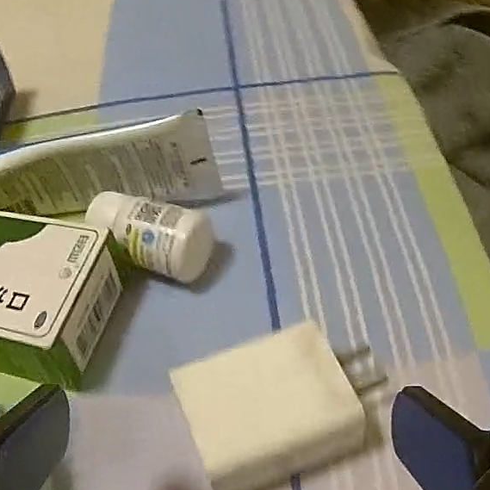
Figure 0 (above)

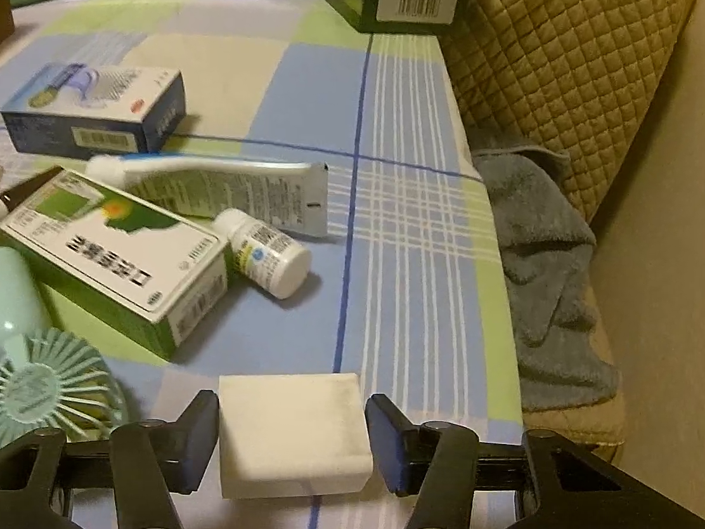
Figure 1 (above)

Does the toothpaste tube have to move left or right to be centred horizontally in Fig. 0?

right

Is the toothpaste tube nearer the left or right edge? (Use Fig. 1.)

left

